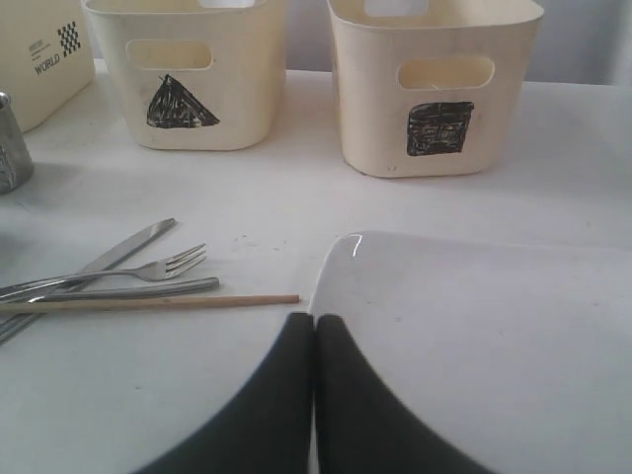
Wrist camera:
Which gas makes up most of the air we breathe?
Nitrogen
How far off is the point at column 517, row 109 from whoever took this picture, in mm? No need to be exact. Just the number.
610
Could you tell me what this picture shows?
A white table holds some cutlery, a thin brown stick and a pale flat tray-like object, with cream-coloured bins standing behind them.
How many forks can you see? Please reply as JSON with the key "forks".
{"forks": 1}
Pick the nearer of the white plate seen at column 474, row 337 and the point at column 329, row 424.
point at column 329, row 424
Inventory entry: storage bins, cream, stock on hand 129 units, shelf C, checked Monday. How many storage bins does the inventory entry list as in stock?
129 units
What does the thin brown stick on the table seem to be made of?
It looks like it is made of wood or bamboo.
